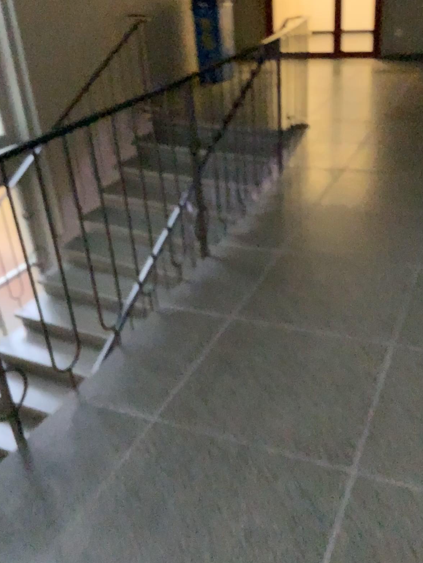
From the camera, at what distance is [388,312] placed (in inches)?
97.0

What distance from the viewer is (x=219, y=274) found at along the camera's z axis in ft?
9.45

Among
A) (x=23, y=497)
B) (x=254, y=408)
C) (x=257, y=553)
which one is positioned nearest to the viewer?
(x=257, y=553)

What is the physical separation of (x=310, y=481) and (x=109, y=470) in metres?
0.62

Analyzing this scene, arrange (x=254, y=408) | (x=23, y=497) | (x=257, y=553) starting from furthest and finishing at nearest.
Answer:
(x=254, y=408)
(x=23, y=497)
(x=257, y=553)

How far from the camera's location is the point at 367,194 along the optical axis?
3690 mm

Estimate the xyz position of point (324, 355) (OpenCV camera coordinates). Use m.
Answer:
(0.44, 0.29, 2.24)

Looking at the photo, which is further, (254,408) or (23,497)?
(254,408)

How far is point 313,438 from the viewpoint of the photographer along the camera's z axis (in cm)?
186

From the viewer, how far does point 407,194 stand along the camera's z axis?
363cm

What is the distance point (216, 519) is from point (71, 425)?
2.20 ft

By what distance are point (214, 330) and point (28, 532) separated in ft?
3.56

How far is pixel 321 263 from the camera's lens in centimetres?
290

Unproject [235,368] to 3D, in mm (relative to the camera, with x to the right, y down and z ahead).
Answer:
(93, 334, 2225)

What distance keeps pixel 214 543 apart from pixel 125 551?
237 mm

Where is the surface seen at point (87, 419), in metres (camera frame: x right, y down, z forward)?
(-0.43, 0.48, 2.05)

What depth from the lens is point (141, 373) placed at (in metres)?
2.25

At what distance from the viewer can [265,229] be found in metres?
3.34

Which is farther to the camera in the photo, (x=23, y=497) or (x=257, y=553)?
(x=23, y=497)

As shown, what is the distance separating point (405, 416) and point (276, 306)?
0.84 meters

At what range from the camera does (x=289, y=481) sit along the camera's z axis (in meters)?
1.72

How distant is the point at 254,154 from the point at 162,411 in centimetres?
245
